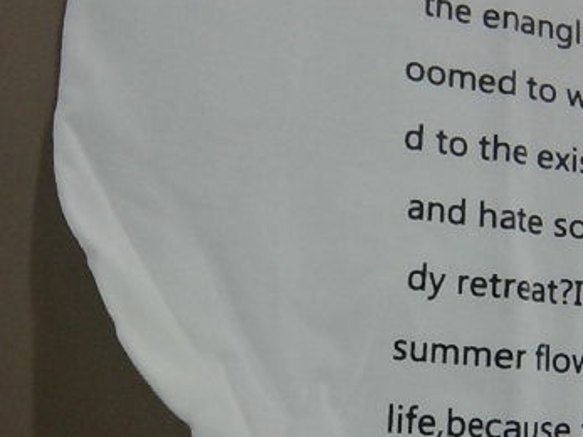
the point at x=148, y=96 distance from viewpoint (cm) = 23.4
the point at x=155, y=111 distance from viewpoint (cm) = 23.3
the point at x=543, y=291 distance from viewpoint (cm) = 25.8
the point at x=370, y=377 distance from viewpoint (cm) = 23.7
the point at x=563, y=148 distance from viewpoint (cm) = 26.9
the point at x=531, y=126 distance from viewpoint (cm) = 26.7
